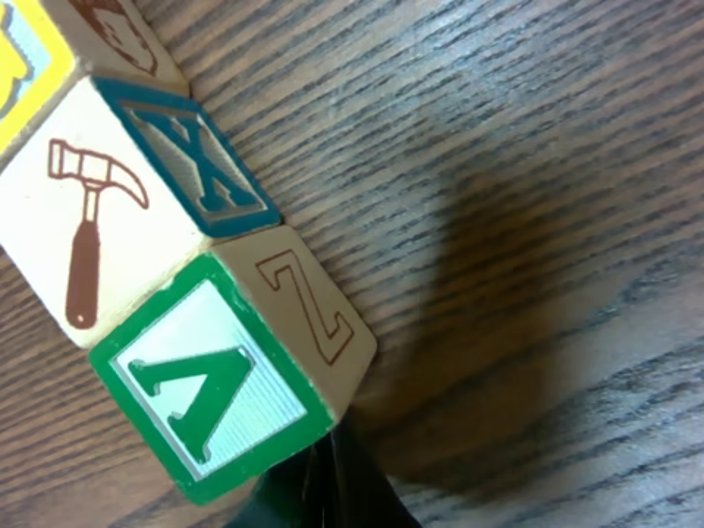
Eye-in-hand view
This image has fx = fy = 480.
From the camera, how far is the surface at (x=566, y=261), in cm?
8 cm
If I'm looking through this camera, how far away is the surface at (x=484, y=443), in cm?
9 cm
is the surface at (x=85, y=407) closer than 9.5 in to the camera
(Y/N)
Y
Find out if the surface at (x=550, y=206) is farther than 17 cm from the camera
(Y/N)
N
